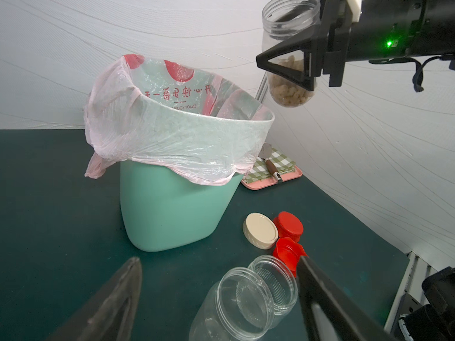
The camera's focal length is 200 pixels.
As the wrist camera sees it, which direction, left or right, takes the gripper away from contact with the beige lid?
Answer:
left
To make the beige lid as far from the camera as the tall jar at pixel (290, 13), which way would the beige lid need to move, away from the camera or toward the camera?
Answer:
toward the camera
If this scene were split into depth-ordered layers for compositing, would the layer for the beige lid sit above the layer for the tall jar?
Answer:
no
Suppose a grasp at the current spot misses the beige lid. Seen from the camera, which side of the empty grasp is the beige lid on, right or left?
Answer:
right
